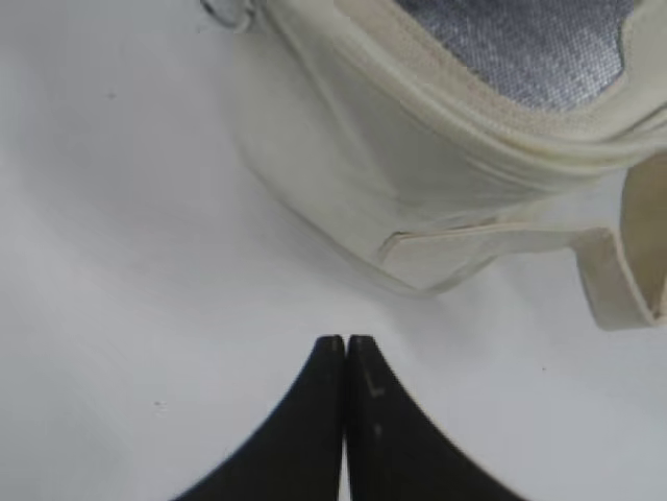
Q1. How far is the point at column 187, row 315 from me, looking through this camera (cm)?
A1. 20.7 cm

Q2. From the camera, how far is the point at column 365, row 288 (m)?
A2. 0.221 m

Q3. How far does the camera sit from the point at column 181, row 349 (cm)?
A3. 20.1 cm

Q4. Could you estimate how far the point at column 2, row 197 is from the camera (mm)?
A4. 219 mm

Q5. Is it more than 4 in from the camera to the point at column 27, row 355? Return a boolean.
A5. true

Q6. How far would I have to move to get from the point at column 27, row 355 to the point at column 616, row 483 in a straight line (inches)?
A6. 9.0 in

